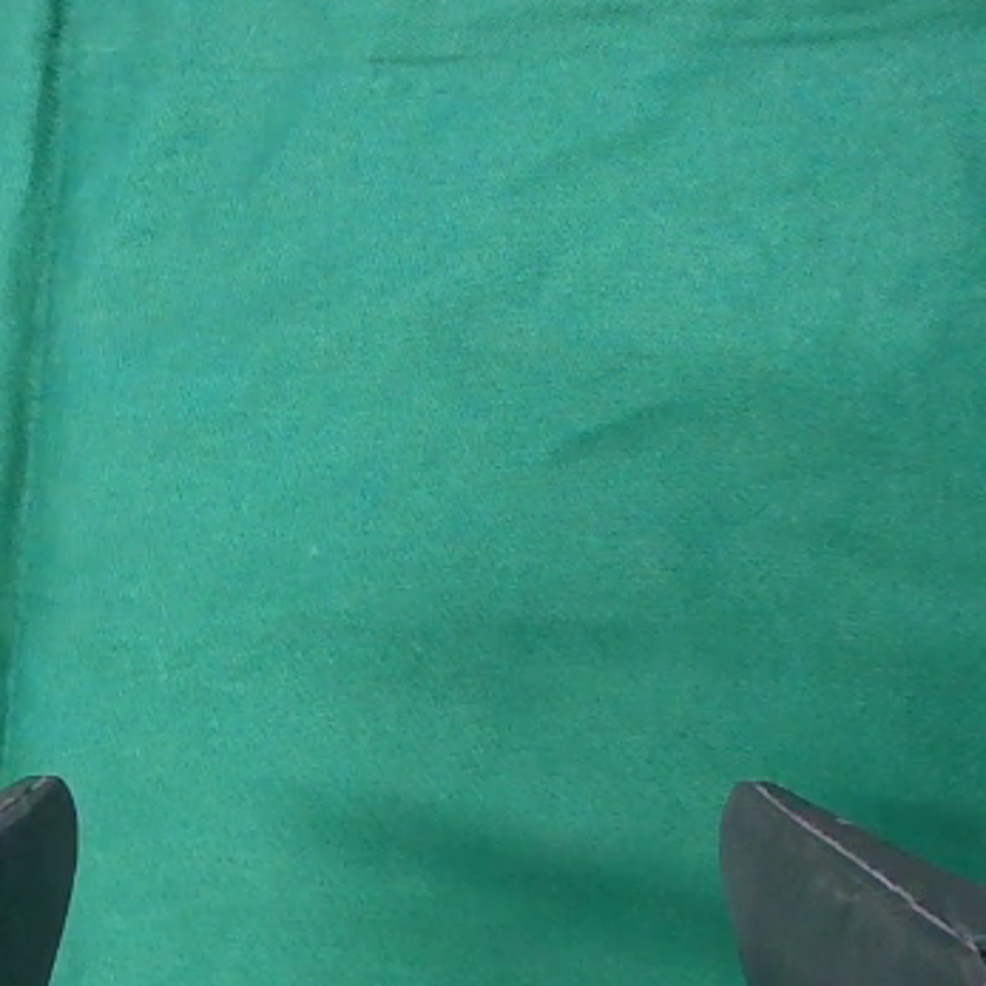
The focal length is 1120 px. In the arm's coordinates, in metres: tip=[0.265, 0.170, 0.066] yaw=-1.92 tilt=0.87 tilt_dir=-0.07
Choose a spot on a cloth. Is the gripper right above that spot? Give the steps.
Cloth: pixel (419, 424)
Spot straight below the gripper: (488, 732)
Gap right in the image ≈ -0.014 m
Gap up in the image ≈ 0.059 m
Image right, in the arm's axes = (cos(yaw), sin(yaw)) = (cos(-1.92), sin(-1.92)) = (-0.342, -0.940)
Image up, in the arm's axes = (-sin(yaw), cos(yaw)) = (0.940, -0.342)
Move = gap right * image right + gap up * image up = -0.014 * (-0.342, -0.940) + 0.059 * (0.940, -0.342) = (0.060, -0.007) m
New position = tip + move = (0.265, 0.170) + (0.060, -0.007) = (0.325, 0.163) m
Distance to move = sqrt(0.060^2 + (-0.007)^2) = 0.060 m
Lined up (within 0.02 m)? 0.060 >= 0.02, so no
